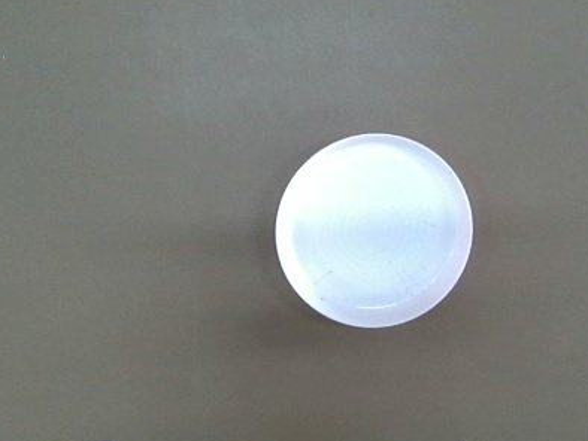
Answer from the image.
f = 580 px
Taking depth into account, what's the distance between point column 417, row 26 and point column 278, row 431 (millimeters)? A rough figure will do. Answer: about 419 mm
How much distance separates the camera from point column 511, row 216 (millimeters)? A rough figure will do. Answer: about 549 mm
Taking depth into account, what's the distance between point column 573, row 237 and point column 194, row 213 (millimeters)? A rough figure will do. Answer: about 369 mm
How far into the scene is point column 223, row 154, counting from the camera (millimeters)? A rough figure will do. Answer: about 549 mm
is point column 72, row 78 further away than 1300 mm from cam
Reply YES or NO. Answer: NO
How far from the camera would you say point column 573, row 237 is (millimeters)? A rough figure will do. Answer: about 550 mm
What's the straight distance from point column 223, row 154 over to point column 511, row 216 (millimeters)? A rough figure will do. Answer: about 282 mm
